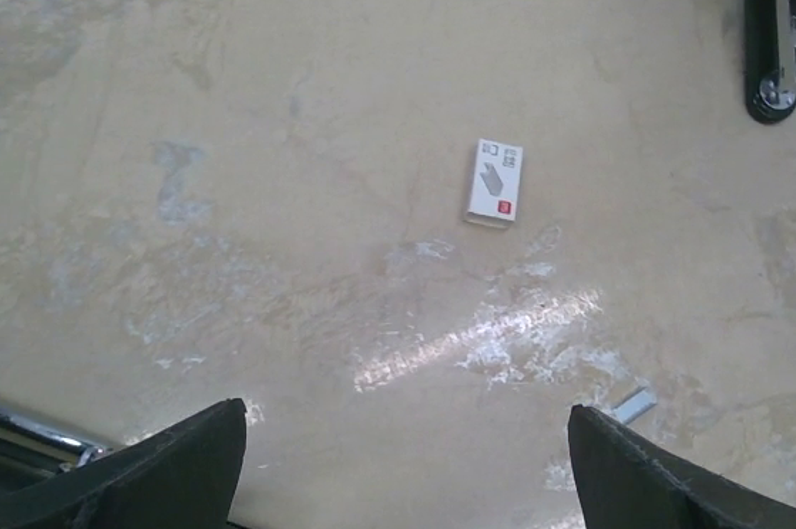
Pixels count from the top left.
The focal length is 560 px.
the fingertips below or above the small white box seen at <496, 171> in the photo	below
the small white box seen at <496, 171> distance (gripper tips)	0.25 m
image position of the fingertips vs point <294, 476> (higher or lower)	higher
